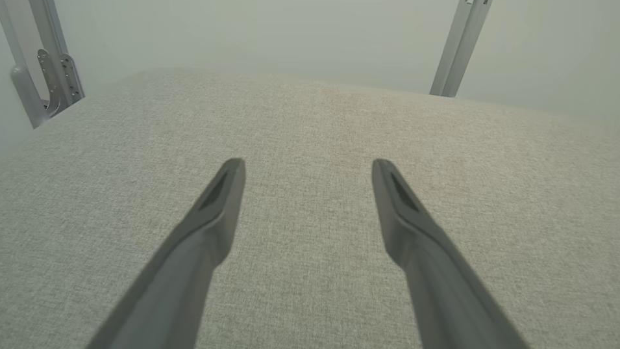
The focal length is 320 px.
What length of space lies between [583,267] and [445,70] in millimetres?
627

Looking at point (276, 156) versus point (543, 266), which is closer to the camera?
point (543, 266)

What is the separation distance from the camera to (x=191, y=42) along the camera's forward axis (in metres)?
0.712

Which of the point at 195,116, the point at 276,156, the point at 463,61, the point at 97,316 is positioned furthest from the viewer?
the point at 463,61

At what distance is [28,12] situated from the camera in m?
0.644

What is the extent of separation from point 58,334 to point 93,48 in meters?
0.781

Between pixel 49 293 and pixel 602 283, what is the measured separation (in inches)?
14.12

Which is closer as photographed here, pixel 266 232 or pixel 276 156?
pixel 266 232

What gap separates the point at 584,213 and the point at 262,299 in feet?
0.913

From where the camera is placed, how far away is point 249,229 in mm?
228

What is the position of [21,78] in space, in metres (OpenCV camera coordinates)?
(-0.639, -0.209, 0.646)

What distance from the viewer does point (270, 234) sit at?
22.7 centimetres

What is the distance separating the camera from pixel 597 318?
0.204 m

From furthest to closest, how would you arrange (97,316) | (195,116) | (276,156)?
1. (195,116)
2. (276,156)
3. (97,316)

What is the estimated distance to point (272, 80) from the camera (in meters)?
0.429

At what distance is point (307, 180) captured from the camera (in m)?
0.271

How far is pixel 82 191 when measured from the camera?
24.0 centimetres

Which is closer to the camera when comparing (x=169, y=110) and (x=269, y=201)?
(x=269, y=201)

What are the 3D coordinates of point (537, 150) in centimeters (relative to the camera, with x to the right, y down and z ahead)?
(24.6, -2.6, 34.6)

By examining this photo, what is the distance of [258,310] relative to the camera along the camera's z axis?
0.620 ft

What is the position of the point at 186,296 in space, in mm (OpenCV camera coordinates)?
(-27, 27, 70)

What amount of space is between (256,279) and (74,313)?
0.104m

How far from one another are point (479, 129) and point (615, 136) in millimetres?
202
